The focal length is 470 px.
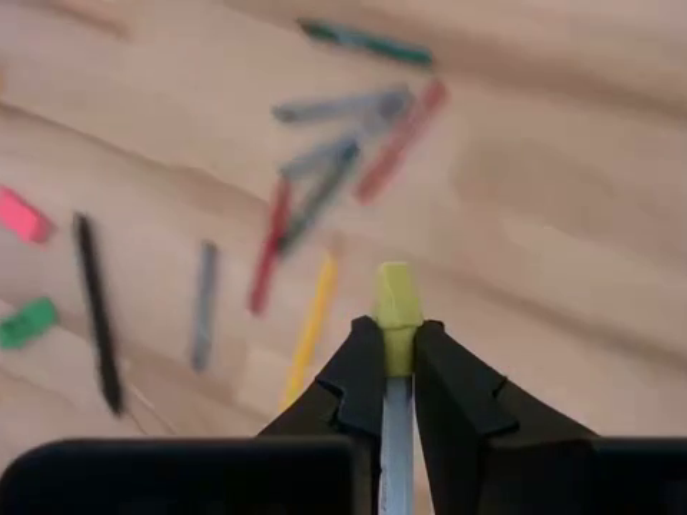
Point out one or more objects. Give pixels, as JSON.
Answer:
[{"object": "pale pencil", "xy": [395, 364]}]

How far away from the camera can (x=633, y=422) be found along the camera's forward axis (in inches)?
10.45

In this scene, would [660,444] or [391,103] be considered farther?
[391,103]

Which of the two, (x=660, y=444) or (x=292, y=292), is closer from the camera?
(x=660, y=444)

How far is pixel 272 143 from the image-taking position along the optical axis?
307 mm

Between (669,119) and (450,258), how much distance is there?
148 mm

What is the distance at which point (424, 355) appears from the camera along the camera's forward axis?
8.7cm

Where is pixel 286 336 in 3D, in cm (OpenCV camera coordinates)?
(-3.7, 5.2, 30.7)

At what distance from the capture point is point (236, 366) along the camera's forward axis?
314 millimetres

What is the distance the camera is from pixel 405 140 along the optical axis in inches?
11.41

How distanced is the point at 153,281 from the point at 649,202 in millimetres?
320

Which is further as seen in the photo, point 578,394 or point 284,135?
point 284,135

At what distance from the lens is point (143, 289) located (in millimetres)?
327

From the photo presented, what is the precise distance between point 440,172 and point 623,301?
0.132 meters

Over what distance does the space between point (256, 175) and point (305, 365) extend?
5.09 inches

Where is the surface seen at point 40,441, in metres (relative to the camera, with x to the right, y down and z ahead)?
(-0.225, 0.137, 0.347)

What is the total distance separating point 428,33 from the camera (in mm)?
287

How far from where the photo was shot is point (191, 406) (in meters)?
0.321
